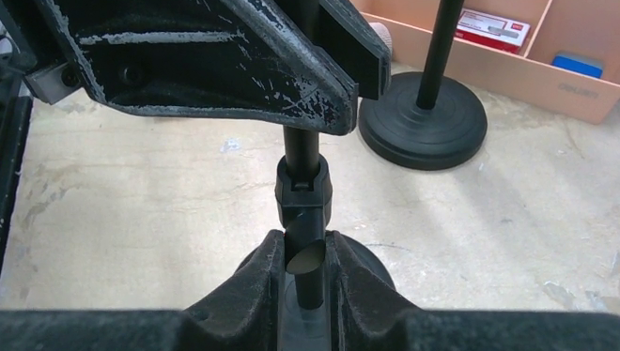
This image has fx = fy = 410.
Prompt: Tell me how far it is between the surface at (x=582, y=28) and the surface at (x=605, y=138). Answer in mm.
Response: 103 mm

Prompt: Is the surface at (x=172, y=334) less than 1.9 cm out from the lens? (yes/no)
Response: no

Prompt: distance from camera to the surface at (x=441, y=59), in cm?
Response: 31.3 cm

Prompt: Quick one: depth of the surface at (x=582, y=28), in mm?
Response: 373 mm

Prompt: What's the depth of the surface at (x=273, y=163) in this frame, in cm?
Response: 34.6 cm

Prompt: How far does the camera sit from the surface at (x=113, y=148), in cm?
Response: 36.2 cm

